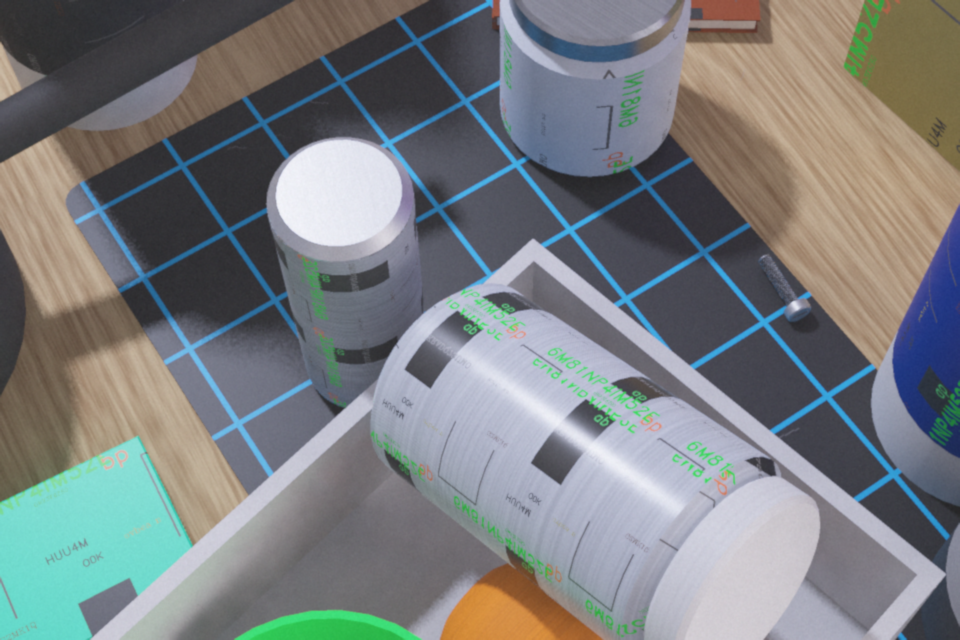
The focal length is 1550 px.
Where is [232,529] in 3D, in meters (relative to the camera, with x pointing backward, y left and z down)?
(-0.558, 0.089, 0.075)

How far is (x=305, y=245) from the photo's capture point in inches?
21.53

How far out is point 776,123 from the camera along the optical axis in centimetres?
73.3

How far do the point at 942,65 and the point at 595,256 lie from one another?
0.572 ft

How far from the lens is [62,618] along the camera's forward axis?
1.948ft

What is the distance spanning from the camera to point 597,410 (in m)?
0.506

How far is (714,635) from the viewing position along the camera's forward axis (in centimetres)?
49.1

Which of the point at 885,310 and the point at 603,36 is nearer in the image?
the point at 603,36

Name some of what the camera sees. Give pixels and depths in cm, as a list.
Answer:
- jar [590, 474]: 49.3 cm

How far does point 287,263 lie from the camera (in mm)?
566

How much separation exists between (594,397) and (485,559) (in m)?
0.142

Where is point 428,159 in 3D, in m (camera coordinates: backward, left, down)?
(-0.722, 0.024, -0.075)

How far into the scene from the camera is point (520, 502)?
0.506m

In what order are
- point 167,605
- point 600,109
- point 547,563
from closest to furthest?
point 547,563
point 167,605
point 600,109

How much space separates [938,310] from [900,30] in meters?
0.185

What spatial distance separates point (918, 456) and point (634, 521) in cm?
19.4

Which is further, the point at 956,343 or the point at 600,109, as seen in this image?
the point at 600,109

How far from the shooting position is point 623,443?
0.495 meters
